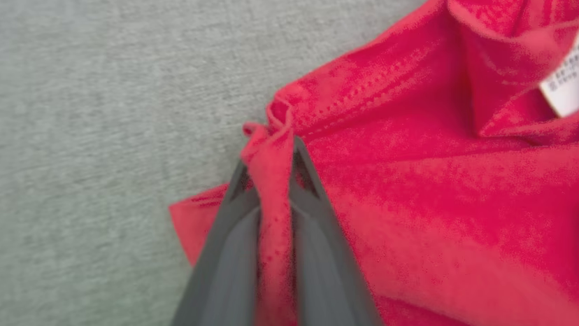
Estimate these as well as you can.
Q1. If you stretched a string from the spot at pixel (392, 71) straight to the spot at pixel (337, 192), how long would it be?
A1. About 38 millimetres

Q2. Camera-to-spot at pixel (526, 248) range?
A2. About 92 millimetres

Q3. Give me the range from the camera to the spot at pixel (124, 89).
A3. About 104 millimetres

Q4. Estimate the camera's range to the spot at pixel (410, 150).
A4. About 100 millimetres

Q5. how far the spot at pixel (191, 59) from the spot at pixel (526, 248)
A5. About 110 millimetres

